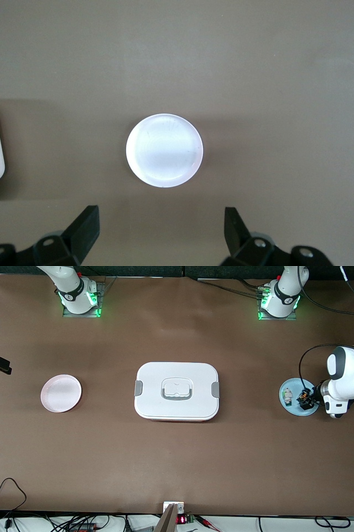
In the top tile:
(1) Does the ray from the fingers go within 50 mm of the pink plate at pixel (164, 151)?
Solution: Yep
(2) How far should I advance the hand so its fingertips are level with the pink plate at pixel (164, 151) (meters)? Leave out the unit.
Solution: 0.367
